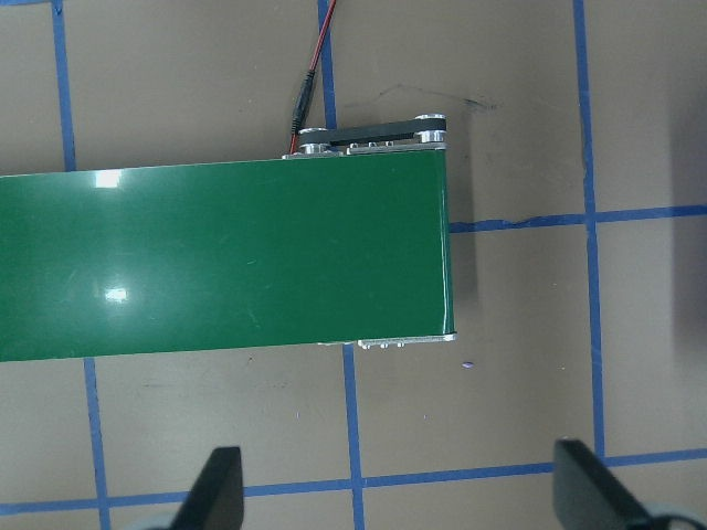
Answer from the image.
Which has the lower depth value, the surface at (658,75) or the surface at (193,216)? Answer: surface at (193,216)
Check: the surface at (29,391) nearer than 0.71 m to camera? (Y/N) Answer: Y.
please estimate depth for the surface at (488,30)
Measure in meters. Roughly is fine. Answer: 0.47
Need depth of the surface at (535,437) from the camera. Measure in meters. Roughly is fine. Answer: 0.49
